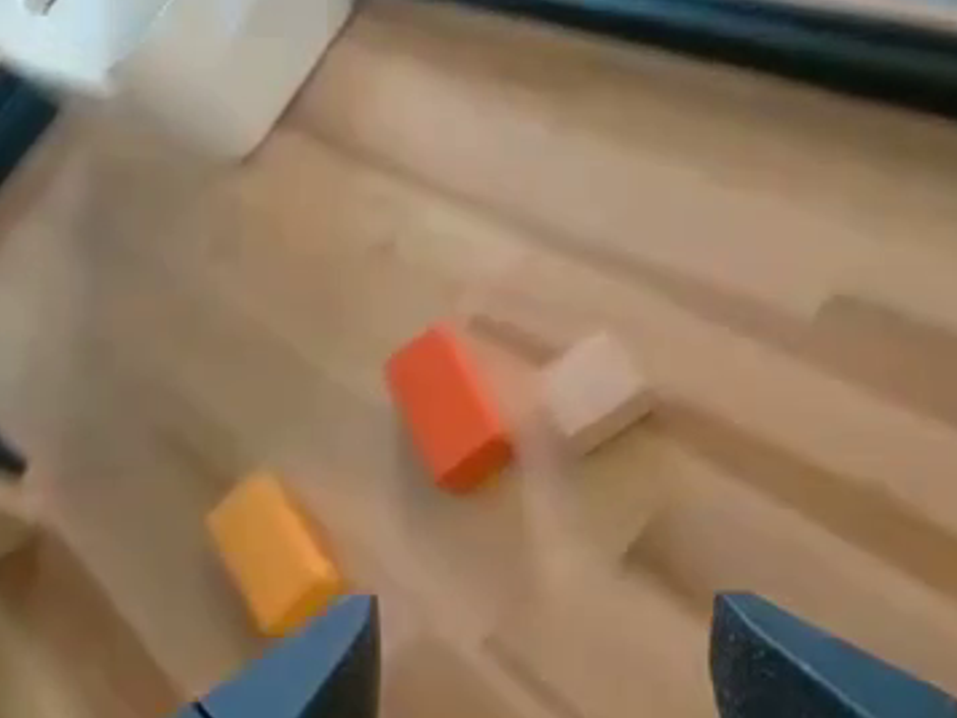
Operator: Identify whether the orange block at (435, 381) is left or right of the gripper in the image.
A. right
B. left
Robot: B.
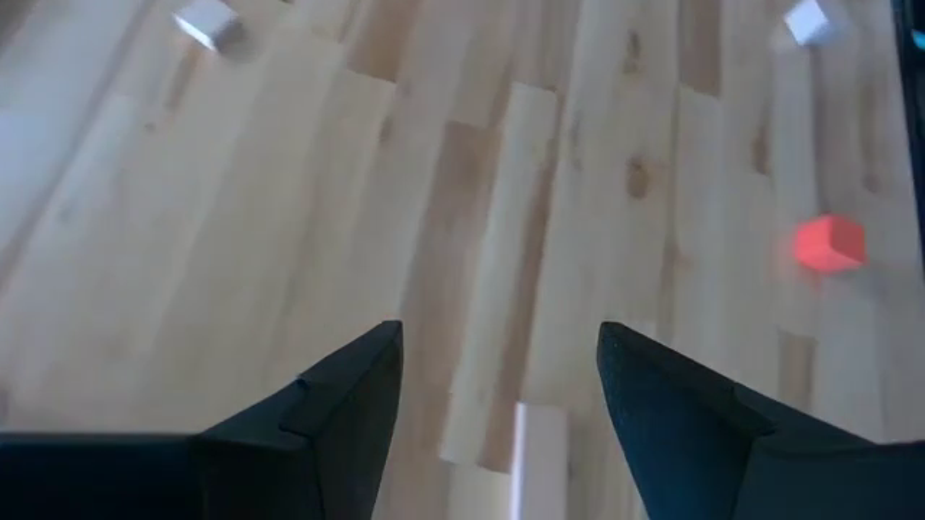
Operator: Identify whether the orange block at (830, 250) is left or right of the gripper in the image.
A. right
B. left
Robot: A.
